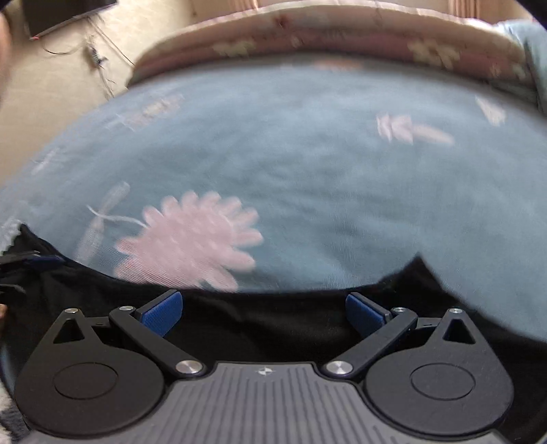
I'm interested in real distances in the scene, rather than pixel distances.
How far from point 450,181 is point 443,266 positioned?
11.4cm

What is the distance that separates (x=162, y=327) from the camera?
11.1cm

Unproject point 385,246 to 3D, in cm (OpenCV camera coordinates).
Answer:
(9.1, 0.9, 17.7)

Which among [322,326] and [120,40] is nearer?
[322,326]

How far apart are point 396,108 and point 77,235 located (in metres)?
0.503

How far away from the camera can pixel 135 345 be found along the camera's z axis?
0.211 feet

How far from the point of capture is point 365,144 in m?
0.275

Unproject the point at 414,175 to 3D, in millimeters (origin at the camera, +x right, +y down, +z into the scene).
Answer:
(153, -61, 225)

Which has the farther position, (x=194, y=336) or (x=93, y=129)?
(x=93, y=129)

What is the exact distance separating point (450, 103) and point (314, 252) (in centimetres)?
44.4

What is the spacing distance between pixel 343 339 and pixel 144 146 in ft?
1.357

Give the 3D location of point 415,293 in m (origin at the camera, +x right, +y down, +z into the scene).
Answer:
(0.090, 0.035, 0.130)

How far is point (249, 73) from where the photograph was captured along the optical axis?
2.003 feet

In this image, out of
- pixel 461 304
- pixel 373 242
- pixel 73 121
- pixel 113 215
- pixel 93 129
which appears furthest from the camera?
pixel 73 121

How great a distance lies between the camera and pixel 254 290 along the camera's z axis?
17.3cm

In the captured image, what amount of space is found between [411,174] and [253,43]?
33.76 inches

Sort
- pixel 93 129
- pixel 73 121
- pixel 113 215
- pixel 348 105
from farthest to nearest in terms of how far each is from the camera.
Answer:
pixel 73 121 → pixel 93 129 → pixel 348 105 → pixel 113 215

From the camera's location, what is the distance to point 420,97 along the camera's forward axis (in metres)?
0.370

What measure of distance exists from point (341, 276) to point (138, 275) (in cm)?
16.5

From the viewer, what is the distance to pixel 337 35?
0.608 m

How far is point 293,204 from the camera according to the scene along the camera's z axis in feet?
0.740

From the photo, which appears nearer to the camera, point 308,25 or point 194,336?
point 194,336

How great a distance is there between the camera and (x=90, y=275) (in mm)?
195
